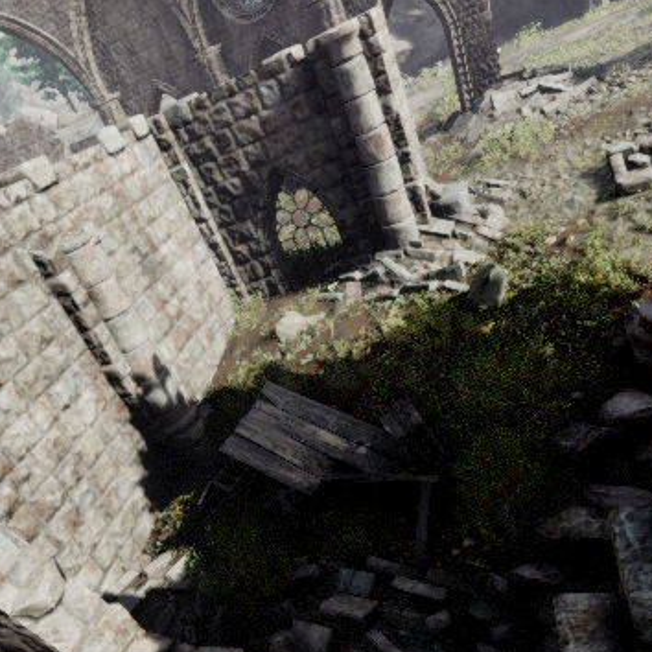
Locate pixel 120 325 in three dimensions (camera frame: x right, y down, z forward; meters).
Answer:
(-3.47, 0.03, 9.84)

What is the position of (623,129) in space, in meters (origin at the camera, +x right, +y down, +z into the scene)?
(6.28, -4.02, 13.63)

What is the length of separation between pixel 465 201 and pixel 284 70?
4392 mm

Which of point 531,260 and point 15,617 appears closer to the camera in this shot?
point 15,617

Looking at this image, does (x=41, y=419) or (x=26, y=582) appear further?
(x=41, y=419)

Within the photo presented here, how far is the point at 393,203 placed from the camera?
12.5m

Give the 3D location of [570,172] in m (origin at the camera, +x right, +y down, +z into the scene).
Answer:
(5.09, -3.10, 13.29)

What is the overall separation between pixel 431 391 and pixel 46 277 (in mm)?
6396

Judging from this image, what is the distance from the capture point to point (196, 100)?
12.8 meters

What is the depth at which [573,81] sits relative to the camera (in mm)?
16304

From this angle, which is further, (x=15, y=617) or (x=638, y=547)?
(x=15, y=617)

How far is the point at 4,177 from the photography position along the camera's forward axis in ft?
31.1

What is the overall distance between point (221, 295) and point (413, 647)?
384 inches

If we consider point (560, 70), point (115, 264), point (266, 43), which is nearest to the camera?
point (115, 264)

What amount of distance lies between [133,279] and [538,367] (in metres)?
7.40

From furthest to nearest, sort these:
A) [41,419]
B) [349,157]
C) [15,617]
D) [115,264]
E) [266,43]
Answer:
[266,43] > [349,157] > [115,264] > [41,419] > [15,617]

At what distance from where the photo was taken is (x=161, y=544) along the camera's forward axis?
954 cm

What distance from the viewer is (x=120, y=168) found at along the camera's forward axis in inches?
463

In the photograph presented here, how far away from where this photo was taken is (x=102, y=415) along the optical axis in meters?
9.59

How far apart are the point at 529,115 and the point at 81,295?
11874mm

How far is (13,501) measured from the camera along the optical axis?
7592mm

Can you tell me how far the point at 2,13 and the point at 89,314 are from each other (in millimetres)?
14901

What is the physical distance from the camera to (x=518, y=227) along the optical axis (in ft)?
40.6
